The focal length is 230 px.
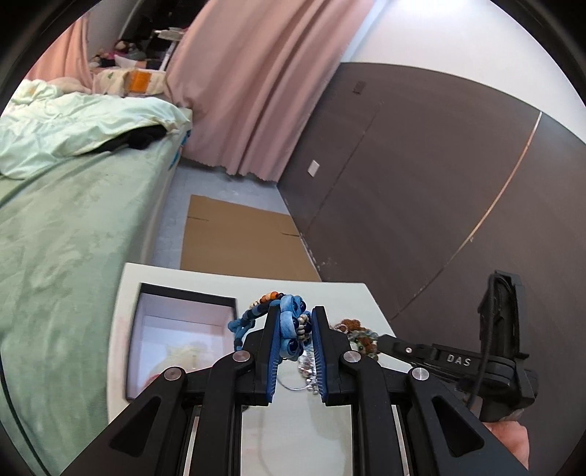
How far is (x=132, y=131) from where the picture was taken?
1.414ft

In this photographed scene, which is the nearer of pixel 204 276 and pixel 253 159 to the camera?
pixel 204 276

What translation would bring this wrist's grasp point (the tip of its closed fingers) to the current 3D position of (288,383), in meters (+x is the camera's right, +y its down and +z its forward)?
(-0.008, 0.115, 0.101)

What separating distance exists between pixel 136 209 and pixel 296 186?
4.072ft

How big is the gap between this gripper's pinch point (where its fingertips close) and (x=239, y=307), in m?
0.173

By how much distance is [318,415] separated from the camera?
211mm

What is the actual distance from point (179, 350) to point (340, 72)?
174.2 cm

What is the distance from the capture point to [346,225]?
3.352 ft

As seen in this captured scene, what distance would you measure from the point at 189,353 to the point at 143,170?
454mm

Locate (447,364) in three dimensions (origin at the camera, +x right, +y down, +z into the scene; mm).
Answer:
(111, 80, 123)

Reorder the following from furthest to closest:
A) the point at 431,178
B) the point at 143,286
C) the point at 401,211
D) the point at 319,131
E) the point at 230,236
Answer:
the point at 319,131 → the point at 230,236 → the point at 401,211 → the point at 431,178 → the point at 143,286

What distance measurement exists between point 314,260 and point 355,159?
573mm

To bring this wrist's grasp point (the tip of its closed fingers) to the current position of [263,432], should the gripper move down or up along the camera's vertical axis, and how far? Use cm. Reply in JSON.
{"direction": "down", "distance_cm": 14.5}

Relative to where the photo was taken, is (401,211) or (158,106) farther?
(401,211)

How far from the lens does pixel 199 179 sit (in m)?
1.355

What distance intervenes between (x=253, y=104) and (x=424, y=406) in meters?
1.543

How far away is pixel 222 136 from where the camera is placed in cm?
131.3

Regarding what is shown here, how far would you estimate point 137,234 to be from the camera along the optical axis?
33.6 centimetres

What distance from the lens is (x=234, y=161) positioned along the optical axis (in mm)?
1432

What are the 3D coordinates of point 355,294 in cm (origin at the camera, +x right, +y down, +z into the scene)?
(11.4, 7.5, 41.2)

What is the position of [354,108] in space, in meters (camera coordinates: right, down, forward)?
(0.333, -0.818, 1.041)

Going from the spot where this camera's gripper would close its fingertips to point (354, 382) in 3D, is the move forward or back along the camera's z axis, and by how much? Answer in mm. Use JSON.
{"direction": "back", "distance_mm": 62}

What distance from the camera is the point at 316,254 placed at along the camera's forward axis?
1.197 m

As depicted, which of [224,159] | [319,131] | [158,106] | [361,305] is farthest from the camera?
[224,159]

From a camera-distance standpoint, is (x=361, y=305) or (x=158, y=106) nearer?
(x=361, y=305)

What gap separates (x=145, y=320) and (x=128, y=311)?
25mm

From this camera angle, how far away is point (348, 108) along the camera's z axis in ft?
3.584
